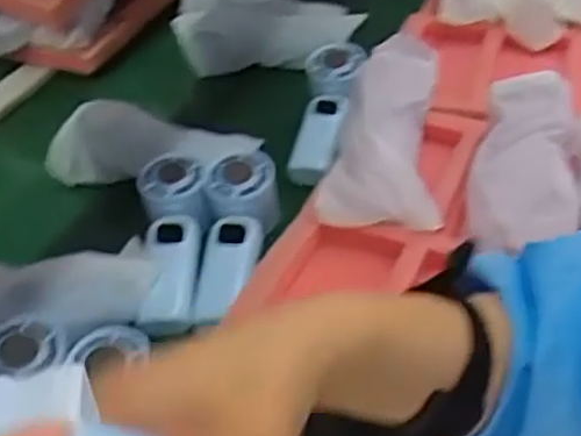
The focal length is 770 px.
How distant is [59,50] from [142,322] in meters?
0.411

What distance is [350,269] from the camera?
1.870 ft

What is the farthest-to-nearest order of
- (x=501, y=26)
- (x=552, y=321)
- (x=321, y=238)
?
1. (x=501, y=26)
2. (x=321, y=238)
3. (x=552, y=321)

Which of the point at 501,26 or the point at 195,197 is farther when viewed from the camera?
the point at 501,26

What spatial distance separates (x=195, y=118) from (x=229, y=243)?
0.319 metres

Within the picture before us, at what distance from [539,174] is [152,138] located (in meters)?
0.318

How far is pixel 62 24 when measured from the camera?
806 mm

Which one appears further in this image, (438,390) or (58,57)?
(58,57)

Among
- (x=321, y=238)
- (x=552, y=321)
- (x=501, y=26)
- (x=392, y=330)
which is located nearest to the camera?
(x=392, y=330)

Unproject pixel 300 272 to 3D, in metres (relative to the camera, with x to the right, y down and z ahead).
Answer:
(0.007, 0.039, 0.558)

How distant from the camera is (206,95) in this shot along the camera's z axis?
84.2 cm

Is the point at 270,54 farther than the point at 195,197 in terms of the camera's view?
Yes

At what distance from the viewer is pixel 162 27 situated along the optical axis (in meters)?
0.853

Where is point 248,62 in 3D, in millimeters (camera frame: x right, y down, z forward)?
(-45, -164, 817)

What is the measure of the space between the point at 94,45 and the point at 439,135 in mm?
390

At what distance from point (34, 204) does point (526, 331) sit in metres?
0.611

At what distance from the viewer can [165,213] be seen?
0.599 metres

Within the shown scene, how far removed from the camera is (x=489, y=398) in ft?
1.193

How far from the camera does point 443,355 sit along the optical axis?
1.139ft

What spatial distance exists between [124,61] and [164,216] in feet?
1.039

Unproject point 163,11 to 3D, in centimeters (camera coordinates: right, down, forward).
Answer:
(-14.2, -23.0, 86.0)

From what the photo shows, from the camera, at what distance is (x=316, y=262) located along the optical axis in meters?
0.565

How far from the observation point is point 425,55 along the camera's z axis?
642 millimetres
